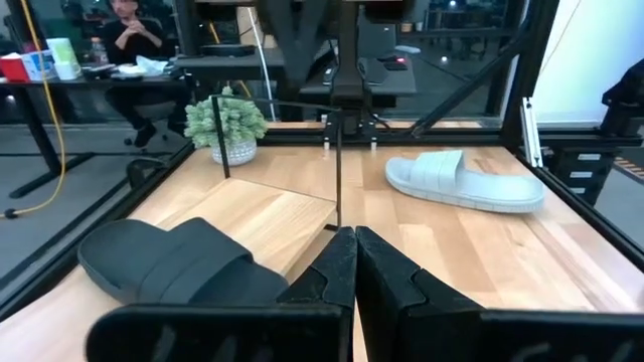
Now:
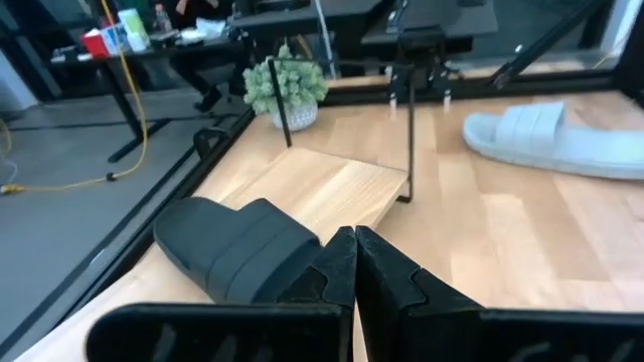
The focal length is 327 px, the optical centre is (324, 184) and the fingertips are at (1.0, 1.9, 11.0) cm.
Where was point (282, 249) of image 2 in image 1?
[215, 263]
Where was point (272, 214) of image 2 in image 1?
[207, 232]
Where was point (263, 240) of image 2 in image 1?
[197, 254]
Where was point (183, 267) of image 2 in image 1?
[110, 286]
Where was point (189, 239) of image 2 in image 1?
[120, 258]
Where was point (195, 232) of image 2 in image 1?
[126, 251]
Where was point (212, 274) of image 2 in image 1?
[143, 288]
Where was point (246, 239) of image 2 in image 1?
[180, 254]
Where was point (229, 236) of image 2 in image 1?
[163, 252]
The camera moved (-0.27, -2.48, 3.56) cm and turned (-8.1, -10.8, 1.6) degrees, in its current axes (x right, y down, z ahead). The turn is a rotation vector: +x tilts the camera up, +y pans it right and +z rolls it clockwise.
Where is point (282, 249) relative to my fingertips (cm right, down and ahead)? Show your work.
In image 1: (215, 263)
Lens distortion: small
Corrected for the turn = (215, 263) rotated by (8.1, 10.8, -1.6) degrees = (283, 215)
Shift in y = 215 - 249 = -34 px
Pixels from centre = 215 - 184 = 31 px
Depth = (focal length · move down - pixels from centre · move ahead) / shift = (327 · (-2.48) - 31 · 3.56) / (-34) = (-810.96 - 110.36) / (-34) = -921.32 / (-34) = 27.1 cm
Right of the camera = (x - centre x) · depth / focal length = (282 - 324) · 27.1 / 327 = -3.5 cm
Down from the camera = (y - centre y) · depth / focal length = (249 - 184) · 27.1 / 327 = 5.4 cm
From the fingertips = (right, down, depth) - fingertips = (-3.5, 5.4, 27.1) - (1.0, 1.9, 11.0) = (-4.5, 3.5, 16.1) cm
Between the fingers? no
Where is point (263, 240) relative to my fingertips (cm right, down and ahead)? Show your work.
In image 1: (197, 254)
Lens distortion: small
Corrected for the turn = (197, 254) rotated by (8.1, 10.8, -1.6) degrees = (267, 207)
Shift in y = 207 - 240 = -33 px
Pixels from centre = 207 - 184 = 23 px
Depth = (focal length · move down - pixels from centre · move ahead) / shift = (327 · (-2.48) - 23 · 3.56) / (-33) = (-810.96 - 81.88) / (-33) = -892.84 / (-33) = 27.1 cm
Right of the camera = (x - centre x) · depth / focal length = (263 - 324) · 27.1 / 327 = -5.1 cm
Down from the camera = (y - centre y) · depth / focal length = (240 - 184) · 27.1 / 327 = 4.6 cm
From the fingertips = (right, down, depth) - fingertips = (-5.1, 4.6, 27.1) - (1.0, 1.9, 11.0) = (-6.1, 2.7, 16.1) cm
Between the fingers? no
